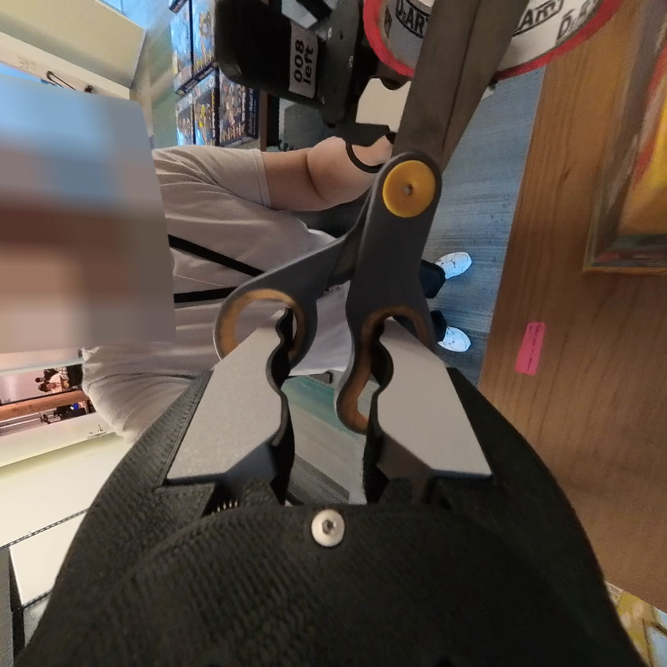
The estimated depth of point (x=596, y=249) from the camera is 13.0 cm.
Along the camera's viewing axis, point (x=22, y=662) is 4.0 cm out.
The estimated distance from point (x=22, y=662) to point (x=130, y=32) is 567.9 cm.
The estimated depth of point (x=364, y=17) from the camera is 12.1 cm.
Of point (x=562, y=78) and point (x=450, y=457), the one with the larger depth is point (x=562, y=78).
